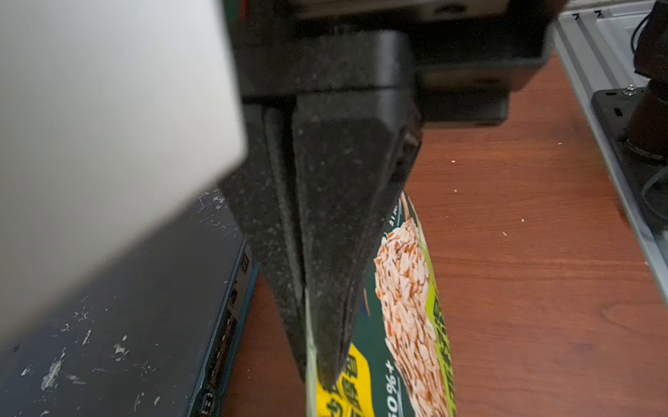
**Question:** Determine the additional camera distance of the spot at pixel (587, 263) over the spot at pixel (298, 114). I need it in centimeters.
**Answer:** 24.5

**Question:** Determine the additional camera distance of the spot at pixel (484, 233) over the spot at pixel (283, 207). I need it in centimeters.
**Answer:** 26.7

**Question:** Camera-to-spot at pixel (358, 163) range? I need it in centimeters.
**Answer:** 8.0

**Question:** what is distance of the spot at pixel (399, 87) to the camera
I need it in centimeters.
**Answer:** 7.4

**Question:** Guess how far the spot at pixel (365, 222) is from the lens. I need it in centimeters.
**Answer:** 8.6

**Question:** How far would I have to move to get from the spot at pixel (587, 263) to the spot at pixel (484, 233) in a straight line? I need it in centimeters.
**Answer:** 8.5

